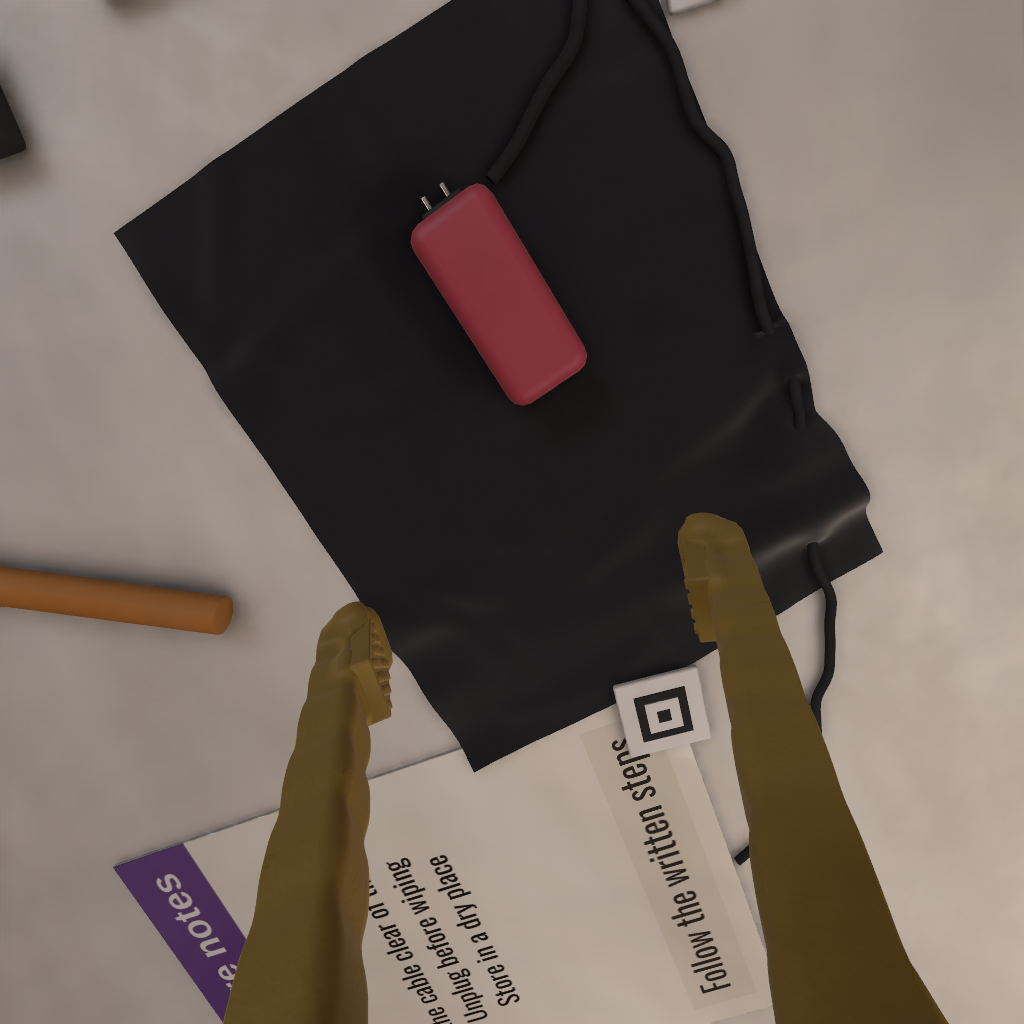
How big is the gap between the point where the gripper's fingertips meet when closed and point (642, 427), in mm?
226

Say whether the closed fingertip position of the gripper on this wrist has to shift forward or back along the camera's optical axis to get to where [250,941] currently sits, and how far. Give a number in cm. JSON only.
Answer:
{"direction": "back", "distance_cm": 10.4}

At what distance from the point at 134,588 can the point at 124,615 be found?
0.019m

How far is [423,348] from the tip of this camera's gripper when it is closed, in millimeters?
235

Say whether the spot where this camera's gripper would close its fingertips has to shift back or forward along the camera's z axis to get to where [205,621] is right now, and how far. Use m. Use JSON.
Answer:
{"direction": "forward", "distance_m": 0.200}

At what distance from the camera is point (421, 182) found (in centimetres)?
32.8

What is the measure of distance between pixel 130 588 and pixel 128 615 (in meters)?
0.019

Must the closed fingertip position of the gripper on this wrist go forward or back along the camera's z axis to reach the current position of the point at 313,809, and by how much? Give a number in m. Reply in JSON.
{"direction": "back", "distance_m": 0.083}

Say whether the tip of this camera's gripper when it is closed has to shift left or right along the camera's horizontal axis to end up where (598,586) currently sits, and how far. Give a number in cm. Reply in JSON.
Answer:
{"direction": "right", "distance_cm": 5.9}

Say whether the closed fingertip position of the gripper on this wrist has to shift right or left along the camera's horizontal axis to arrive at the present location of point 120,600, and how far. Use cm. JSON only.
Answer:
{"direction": "left", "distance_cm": 28.2}

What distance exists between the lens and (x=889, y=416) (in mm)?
362

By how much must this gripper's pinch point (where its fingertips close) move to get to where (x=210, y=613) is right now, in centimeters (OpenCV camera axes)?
(-21.9, 4.6, 20.1)

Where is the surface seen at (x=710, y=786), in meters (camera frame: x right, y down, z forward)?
(0.164, 0.227, 0.435)

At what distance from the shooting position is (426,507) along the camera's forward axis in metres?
0.378

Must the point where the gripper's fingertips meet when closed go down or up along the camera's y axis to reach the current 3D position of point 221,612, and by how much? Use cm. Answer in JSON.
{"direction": "down", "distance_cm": 4.7}

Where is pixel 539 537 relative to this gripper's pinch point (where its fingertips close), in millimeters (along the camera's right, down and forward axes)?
(14, -8, 210)

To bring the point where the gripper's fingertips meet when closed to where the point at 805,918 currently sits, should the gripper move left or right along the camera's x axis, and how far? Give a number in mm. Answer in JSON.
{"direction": "right", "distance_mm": 23}

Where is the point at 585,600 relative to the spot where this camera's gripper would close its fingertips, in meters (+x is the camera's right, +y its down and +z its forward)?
(0.049, 0.040, 0.223)

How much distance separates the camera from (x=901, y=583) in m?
0.391

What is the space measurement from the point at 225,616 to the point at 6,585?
14.6 centimetres
